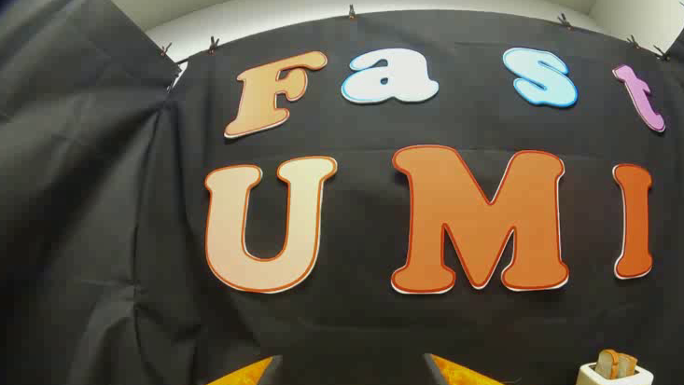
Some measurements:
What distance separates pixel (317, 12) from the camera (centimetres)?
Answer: 93.7 cm
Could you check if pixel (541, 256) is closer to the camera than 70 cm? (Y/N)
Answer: Y
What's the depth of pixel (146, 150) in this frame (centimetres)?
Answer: 85.9 cm
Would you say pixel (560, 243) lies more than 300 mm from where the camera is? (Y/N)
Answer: Y
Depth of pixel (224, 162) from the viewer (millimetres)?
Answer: 755 mm
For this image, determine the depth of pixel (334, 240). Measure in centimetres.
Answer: 57.5 cm
